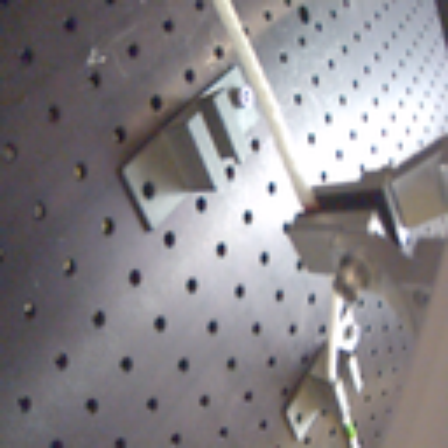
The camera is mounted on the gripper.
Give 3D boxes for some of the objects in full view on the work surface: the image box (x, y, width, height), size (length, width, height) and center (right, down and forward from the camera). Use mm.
1. gray metal bracket: [122, 66, 137, 165]; [90, 37, 30]; [-7, -32, 193] mm

